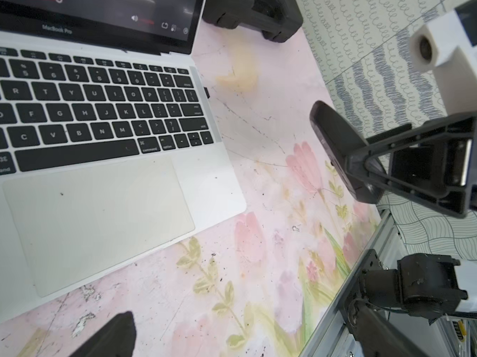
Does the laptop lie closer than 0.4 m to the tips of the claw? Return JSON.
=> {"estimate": true}
